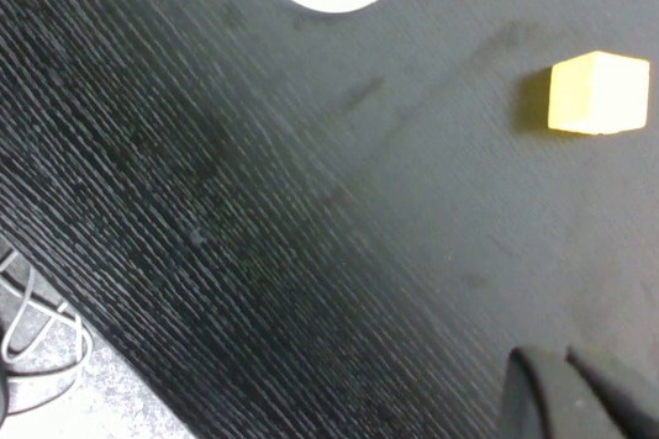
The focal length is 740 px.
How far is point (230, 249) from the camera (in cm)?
37.7
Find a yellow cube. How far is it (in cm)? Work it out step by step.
Pixel: (600, 88)
Edges: (596, 134), (601, 51)
Apparent size = sqrt((601 - 596)^2 + (134 - 51)^2) = 83 px
Real size: about 4.7 cm
Depth = focal length * real size / apparent size = 740 * 4.7 / 83 = 41.9 cm
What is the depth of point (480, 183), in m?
0.42
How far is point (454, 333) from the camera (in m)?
0.42
